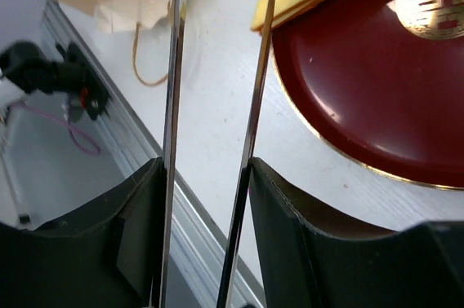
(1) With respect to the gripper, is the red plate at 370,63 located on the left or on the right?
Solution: Right, no doubt.
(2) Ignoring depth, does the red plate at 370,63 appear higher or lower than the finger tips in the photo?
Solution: The red plate at 370,63 is higher in the photo.
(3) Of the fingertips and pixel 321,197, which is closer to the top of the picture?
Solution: The fingertips are nearer the top of the picture than pixel 321,197.
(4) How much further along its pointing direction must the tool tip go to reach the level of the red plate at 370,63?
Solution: 14.2 centimetres along the approach axis.
